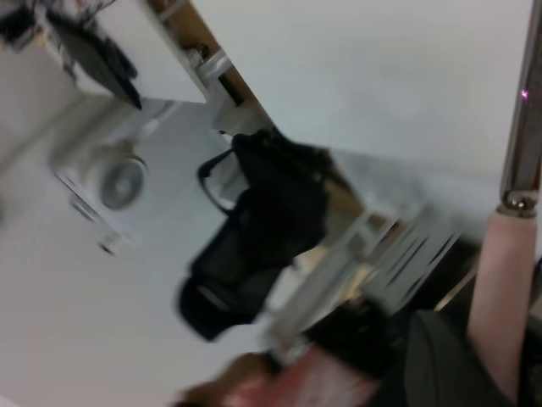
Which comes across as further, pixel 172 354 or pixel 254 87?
pixel 172 354

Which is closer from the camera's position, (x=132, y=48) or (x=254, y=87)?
(x=254, y=87)

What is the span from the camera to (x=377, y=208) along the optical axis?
168.5cm

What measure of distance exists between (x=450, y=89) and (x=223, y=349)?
3.794 meters

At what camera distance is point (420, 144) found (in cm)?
55.0

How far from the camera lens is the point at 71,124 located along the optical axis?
3301mm

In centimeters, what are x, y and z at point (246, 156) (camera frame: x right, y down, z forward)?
(-10.2, -26.6, 263.6)

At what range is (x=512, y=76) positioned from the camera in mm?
392

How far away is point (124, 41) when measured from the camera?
1.402 meters

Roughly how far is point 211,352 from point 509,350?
4046 mm

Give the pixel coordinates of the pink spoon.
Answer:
(501, 280)

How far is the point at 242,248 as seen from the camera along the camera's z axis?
2.926 meters

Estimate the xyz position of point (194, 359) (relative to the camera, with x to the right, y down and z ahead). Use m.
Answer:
(-0.552, 1.156, 3.945)

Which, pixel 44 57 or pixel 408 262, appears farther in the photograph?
pixel 44 57

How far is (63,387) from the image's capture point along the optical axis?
3642mm

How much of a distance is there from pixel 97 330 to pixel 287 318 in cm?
242.5

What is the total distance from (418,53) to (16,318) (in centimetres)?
358.5

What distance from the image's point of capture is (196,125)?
11.595 feet
